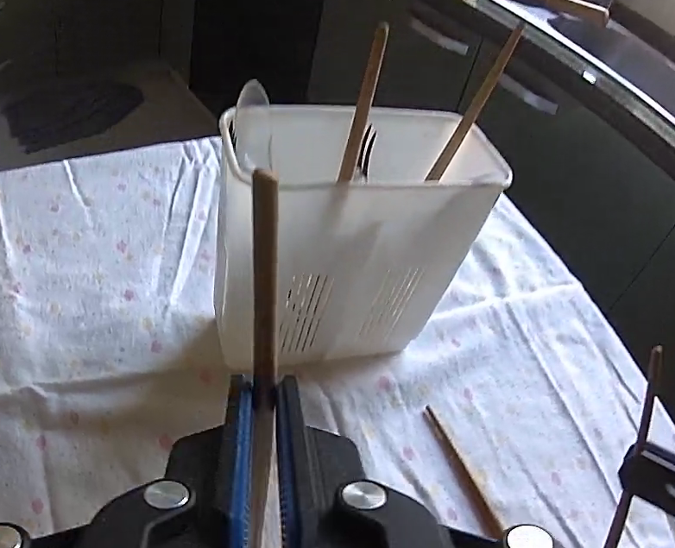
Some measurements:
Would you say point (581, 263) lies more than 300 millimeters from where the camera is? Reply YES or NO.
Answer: YES
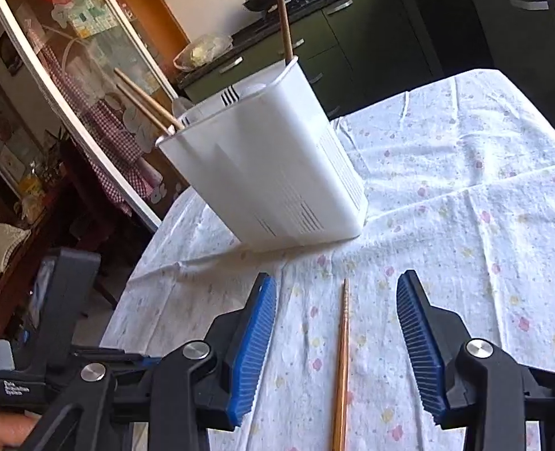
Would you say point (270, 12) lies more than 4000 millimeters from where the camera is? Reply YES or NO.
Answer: NO
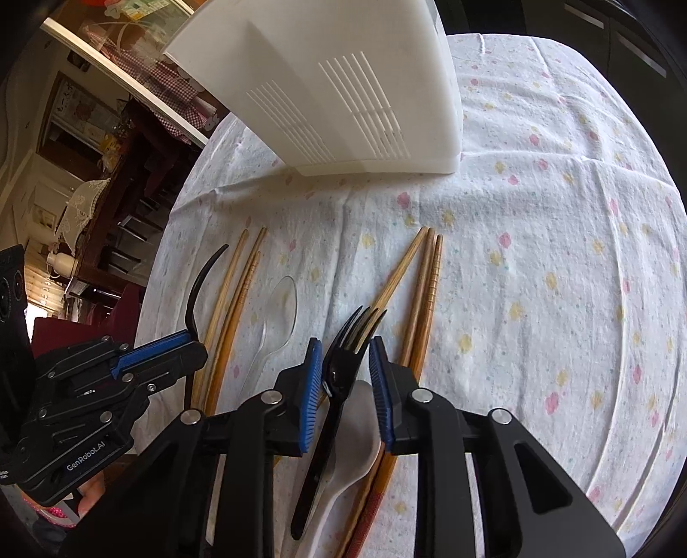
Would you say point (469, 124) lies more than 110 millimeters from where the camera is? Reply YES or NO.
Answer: YES
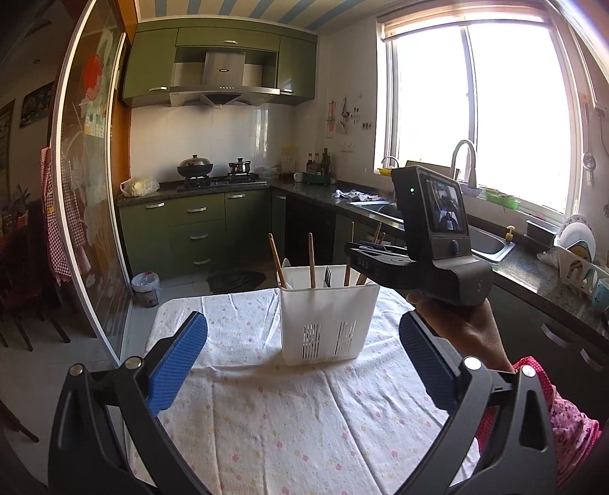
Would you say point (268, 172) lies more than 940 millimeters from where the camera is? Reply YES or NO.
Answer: YES
